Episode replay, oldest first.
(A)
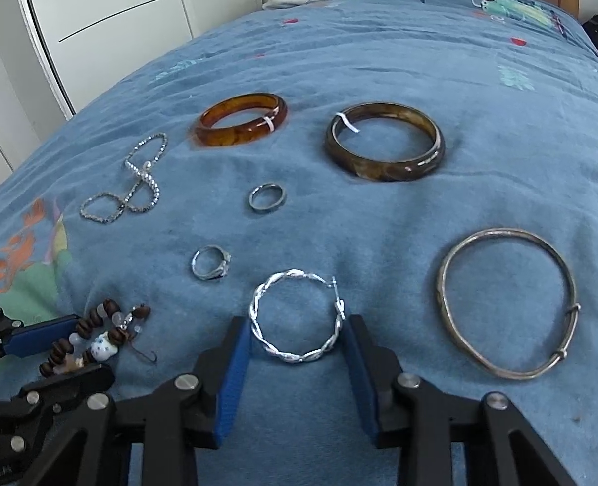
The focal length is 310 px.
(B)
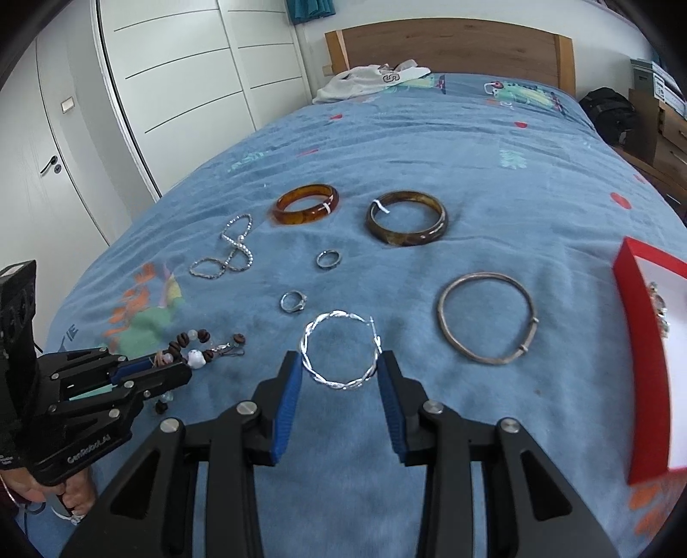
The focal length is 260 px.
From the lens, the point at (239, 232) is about 28.3 cm away.
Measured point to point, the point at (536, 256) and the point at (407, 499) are 19.2 cm apart.
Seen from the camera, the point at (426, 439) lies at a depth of 6.7 cm.
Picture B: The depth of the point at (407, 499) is 9.2 cm.
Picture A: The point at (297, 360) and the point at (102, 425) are 7.1 cm apart.
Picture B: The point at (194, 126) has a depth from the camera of 92.7 cm.
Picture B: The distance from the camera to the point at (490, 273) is 16.7 cm.
